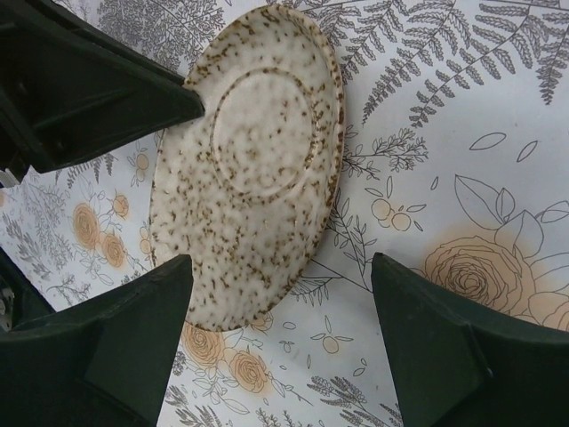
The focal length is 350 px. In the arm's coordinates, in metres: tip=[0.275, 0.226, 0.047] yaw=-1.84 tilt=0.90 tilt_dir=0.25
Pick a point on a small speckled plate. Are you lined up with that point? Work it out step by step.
Small speckled plate: at (247, 173)
Where the gripper would land if lowered vertically: (301, 254)
Offset right in the picture ≈ -0.036 m
Offset up in the picture ≈ 0.038 m
Picture right, in the arm's axes = (cos(yaw), sin(yaw)) = (cos(-1.84), sin(-1.84)) = (-0.266, -0.964)
Picture up, in the arm's axes = (-sin(yaw), cos(yaw)) = (0.964, -0.266)
Move = offset right × picture right + offset up × picture up = -0.036 × (-0.266, -0.964) + 0.038 × (0.964, -0.266) = (0.046, 0.025) m
Target = tip + move = (0.275, 0.226) + (0.046, 0.025) = (0.321, 0.251) m
Length of the move = √(0.046² + 0.025²) = 0.052 m
Lined up (within 0.02 m)? 0.052 ≥ 0.02, so no
